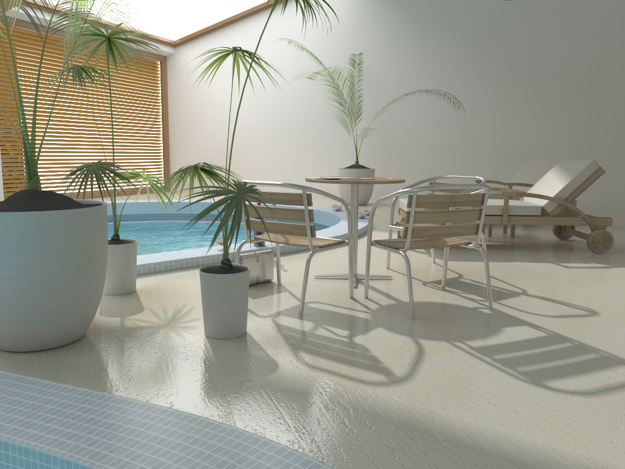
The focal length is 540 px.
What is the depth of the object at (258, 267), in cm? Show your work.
Opposite edges: (255, 251), (255, 284)
Physical span ≈ 22.3 cm
Span in the image = 284 - 251 = 33 px
Depth = focal length * physical span / span in the image = 540 * 22.3 / 33 = 364.9 cm
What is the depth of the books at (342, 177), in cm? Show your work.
Opposite edges: (320, 178), (360, 177)
Physical span ≈ 27.9 cm
Span in the image = sqrt((360 - 320)^2 + (178 - 177)^2) = 40 px
Depth = focal length * physical span / span in the image = 540 * 27.9 / 40 = 376.6 cm
